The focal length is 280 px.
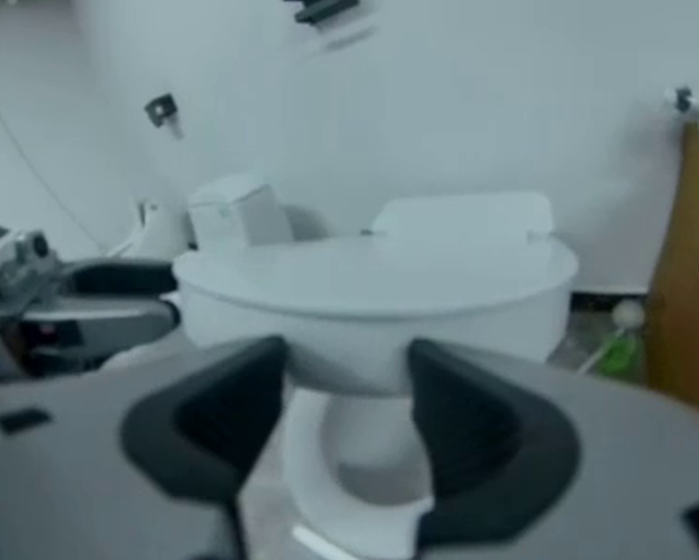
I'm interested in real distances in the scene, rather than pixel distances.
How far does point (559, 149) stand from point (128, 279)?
0.814 meters

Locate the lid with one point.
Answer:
[374,277]

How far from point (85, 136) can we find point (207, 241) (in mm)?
1771

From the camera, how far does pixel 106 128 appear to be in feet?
5.279

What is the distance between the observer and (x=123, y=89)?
1.305 metres

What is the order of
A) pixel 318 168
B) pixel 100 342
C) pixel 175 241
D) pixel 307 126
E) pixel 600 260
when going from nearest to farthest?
pixel 100 342 < pixel 600 260 < pixel 307 126 < pixel 318 168 < pixel 175 241

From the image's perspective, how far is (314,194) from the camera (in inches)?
41.45

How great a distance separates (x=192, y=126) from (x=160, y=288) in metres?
1.373

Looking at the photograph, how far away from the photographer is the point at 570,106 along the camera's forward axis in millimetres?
448

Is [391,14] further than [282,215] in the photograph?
No

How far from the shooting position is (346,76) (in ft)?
2.127

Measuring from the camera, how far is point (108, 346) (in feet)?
0.459

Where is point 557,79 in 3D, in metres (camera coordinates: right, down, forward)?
(0.460, -0.399, 0.422)

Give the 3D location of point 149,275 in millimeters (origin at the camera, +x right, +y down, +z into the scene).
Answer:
(-167, 4, 212)

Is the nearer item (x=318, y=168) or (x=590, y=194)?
(x=590, y=194)

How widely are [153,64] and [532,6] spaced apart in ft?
5.490

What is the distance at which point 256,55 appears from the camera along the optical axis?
2.360ft

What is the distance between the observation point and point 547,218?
1.600ft
